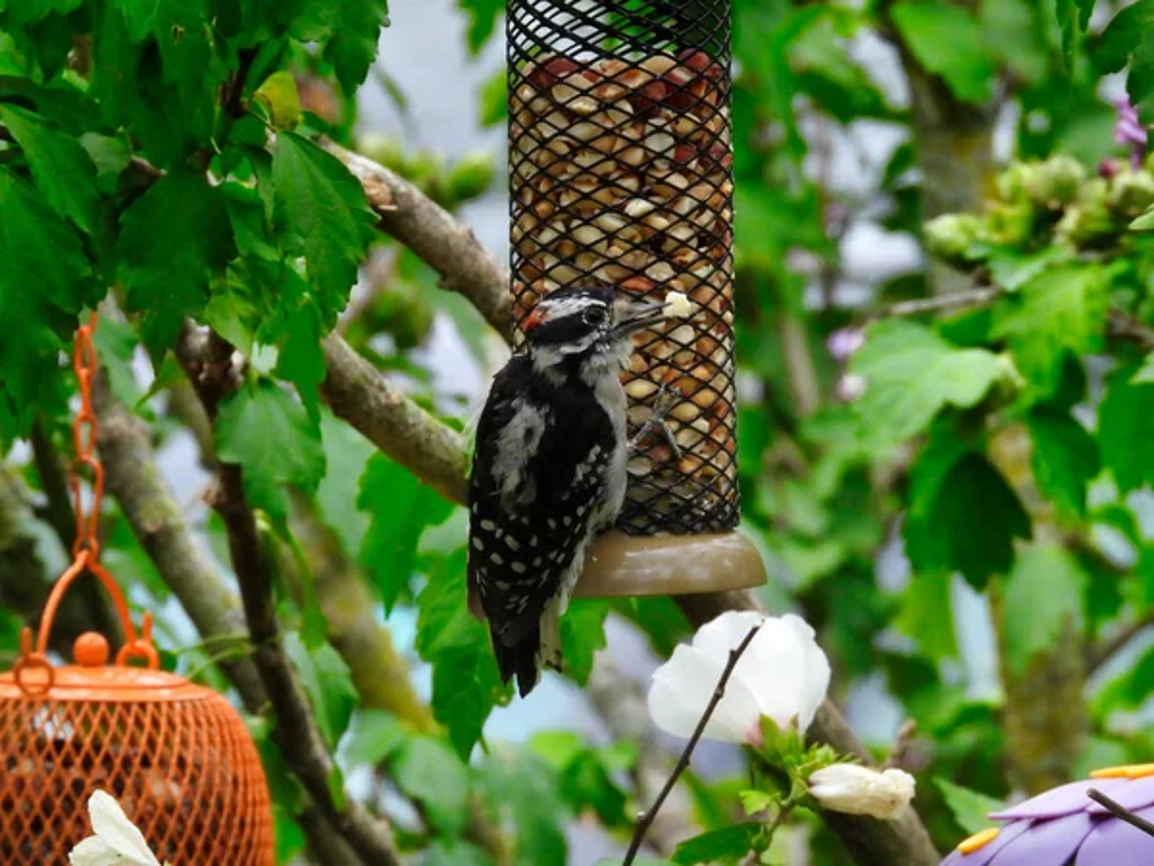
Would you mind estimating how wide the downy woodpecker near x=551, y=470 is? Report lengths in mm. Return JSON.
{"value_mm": 59}
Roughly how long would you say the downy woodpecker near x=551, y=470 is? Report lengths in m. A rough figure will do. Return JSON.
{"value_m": 0.15}
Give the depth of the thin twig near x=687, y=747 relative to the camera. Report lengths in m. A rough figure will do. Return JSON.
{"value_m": 0.90}
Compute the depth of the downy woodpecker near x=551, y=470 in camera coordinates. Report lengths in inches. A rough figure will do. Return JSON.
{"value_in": 40}
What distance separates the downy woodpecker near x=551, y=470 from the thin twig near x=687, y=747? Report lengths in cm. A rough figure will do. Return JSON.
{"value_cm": 17}
